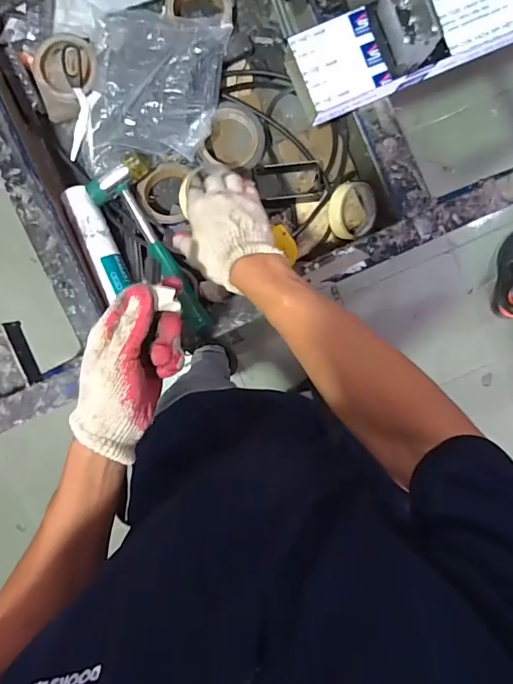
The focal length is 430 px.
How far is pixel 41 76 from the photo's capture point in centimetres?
62.2

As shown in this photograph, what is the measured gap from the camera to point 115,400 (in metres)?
0.367

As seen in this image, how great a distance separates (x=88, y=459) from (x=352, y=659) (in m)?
0.260

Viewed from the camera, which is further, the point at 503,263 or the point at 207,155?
the point at 503,263

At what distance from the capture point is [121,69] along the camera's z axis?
0.576 m

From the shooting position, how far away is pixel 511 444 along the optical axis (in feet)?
5.618

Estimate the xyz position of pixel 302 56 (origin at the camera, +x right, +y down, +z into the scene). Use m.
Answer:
(0.058, -0.361, 0.512)

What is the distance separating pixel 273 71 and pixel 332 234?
27.5cm

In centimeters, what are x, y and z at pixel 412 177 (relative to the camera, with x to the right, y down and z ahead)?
(21.7, -23.3, 58.9)

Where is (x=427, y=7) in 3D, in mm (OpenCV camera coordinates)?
(207, -409, 494)

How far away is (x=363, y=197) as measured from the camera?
674 mm

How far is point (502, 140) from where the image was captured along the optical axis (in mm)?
1386

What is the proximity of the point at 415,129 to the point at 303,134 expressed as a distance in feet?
3.068

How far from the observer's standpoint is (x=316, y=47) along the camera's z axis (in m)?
0.511

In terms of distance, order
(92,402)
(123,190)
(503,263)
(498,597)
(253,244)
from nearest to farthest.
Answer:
(498,597)
(92,402)
(253,244)
(123,190)
(503,263)

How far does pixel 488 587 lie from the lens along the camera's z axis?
23.5 centimetres

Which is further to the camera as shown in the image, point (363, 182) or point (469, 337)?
point (469, 337)

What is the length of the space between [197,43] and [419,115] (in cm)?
106.5

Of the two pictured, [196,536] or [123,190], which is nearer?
[196,536]

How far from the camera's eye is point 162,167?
2.115 ft

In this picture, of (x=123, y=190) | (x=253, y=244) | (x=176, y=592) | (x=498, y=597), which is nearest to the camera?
(x=498, y=597)

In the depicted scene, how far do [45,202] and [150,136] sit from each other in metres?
0.179

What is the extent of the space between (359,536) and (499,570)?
0.252 feet
